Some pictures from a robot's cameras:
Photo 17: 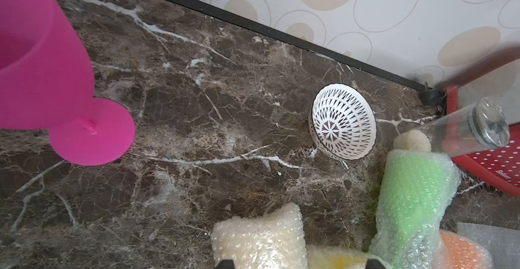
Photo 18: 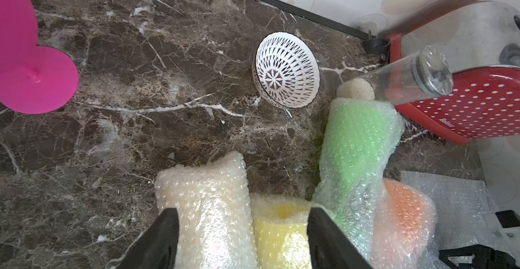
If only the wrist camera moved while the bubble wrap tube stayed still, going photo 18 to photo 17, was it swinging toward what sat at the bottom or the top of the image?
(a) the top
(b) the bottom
(a) the top
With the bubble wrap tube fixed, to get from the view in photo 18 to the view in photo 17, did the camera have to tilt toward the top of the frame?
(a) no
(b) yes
(b) yes
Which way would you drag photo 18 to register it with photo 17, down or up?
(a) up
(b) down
(b) down
